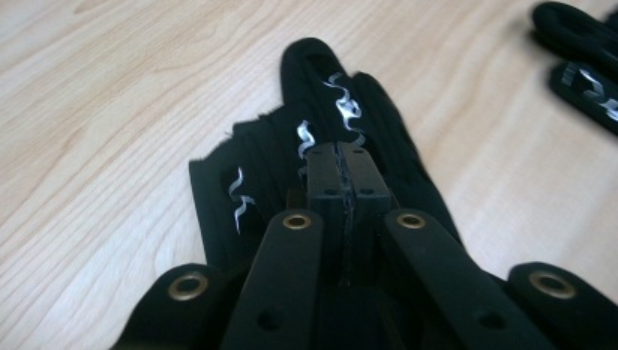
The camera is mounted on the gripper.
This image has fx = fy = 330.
Distance (pixel (132, 50), the black glove at (369, 122)) = 0.136 m
pixel (183, 138) depth estimate = 0.158 m
depth to pixel (222, 194) = 0.126 m
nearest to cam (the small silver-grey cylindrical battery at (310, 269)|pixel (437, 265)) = small silver-grey cylindrical battery not found
